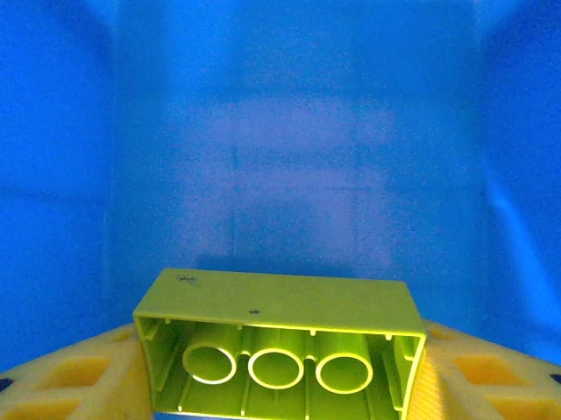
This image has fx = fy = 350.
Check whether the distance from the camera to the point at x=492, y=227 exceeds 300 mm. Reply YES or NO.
NO.
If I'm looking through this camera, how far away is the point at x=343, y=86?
119 mm or so.
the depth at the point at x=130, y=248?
Close to 116 mm.
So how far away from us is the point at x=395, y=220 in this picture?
Estimated at 116 mm.
